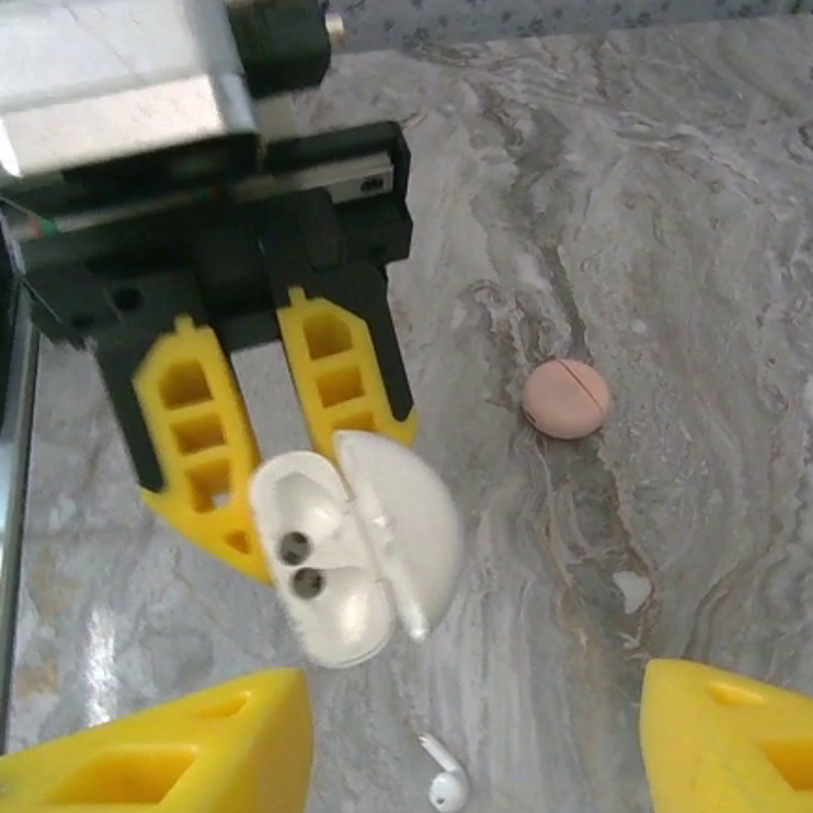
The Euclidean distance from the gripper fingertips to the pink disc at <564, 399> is 32 centimetres.
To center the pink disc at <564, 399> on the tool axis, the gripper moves 5 centimetres right and 9 centimetres down.
